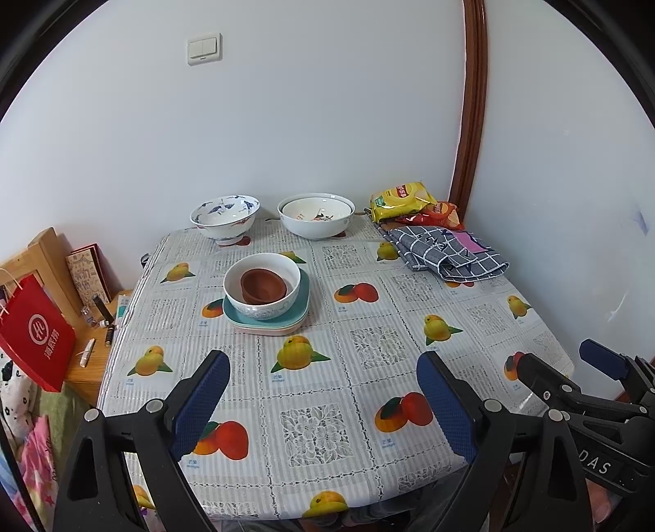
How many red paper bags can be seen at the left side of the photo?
Just one
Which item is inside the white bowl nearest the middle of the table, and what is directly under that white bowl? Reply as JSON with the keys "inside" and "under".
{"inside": "small brown bowl", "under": "teal plate"}
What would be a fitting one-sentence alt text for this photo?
Bowls, plates, snack packets and a checked cloth sit on a table with a fruit-print cover, with black gripper arms in the foreground.
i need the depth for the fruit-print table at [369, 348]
Approximately 37 cm
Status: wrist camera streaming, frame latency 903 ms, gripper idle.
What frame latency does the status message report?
The reported frame latency is 903 ms.
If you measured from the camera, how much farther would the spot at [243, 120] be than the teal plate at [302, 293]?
Approximately 12 cm
